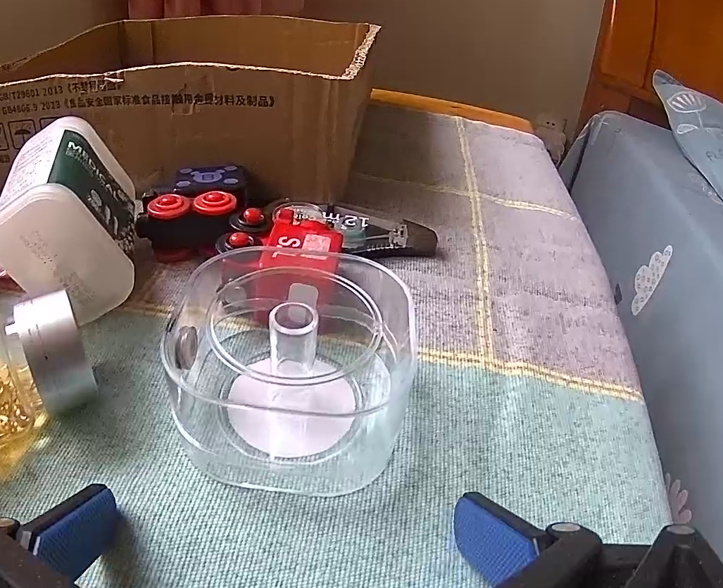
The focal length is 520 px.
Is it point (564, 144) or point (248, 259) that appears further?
point (564, 144)

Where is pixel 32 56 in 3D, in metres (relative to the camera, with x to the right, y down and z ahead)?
(-0.241, -0.196, 0.318)

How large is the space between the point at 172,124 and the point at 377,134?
7.23 inches

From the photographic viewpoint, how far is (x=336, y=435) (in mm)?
169

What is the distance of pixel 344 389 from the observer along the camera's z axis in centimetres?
18.8

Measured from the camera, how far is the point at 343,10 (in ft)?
4.05

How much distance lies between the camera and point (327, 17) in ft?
4.09

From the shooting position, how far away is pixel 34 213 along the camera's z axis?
0.16m

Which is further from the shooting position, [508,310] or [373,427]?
[508,310]

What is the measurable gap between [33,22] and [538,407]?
2.250ft

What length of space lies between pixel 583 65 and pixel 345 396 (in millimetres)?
1381

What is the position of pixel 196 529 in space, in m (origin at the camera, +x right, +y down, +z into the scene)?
(-0.047, 0.068, 0.135)

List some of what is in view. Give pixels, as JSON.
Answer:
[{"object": "clear dish", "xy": [291, 382]}]

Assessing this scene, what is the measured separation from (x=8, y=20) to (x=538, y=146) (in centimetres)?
59.0

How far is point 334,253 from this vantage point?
0.21 m

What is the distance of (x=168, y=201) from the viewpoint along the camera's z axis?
22.5cm

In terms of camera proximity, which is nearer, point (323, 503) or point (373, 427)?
point (323, 503)

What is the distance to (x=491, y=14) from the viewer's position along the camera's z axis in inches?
47.17
